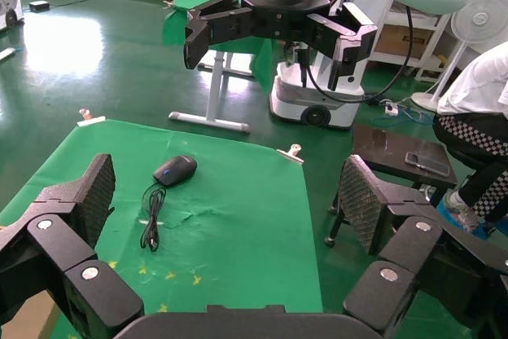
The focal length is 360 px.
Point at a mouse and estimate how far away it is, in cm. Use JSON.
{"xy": [175, 172], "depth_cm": 77.3}
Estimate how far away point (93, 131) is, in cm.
93.8
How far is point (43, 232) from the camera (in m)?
0.100
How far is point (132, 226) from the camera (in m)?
0.673
